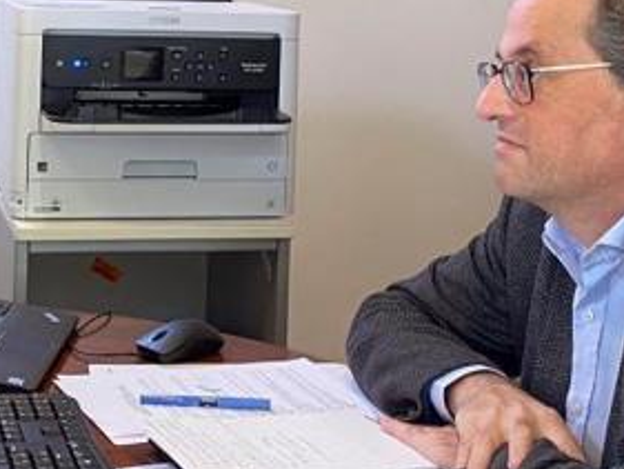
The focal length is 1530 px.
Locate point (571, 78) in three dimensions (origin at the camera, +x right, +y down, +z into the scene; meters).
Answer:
(0.27, -0.16, 1.62)

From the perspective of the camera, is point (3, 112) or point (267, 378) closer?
point (267, 378)

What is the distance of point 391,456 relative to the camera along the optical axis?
1.53 m

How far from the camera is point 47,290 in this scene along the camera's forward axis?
2.95 metres

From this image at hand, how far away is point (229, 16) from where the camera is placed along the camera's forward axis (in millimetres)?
2497

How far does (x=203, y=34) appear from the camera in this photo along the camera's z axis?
2.48m

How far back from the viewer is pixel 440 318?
6.25ft

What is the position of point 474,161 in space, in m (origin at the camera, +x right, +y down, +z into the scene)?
(0.36, -0.16, 3.47)

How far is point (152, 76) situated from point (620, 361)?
1121 mm

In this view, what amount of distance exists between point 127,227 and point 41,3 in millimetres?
393

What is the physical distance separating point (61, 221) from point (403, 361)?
920 mm

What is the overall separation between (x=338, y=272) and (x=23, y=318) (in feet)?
5.08

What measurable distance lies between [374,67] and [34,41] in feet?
3.67

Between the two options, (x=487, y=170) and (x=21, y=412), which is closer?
(x=21, y=412)

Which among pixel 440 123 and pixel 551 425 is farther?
pixel 440 123

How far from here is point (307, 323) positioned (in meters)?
3.41

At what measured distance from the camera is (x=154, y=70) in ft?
8.09

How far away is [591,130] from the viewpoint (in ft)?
5.31

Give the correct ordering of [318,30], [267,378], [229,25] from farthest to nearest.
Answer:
[318,30] > [229,25] > [267,378]

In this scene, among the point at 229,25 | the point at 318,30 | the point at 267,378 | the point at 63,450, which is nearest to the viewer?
the point at 63,450

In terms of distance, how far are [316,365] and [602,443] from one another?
0.42 metres

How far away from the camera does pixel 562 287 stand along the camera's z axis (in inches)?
68.7

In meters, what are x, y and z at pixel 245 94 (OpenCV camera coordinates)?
(-0.11, -0.23, 2.55)
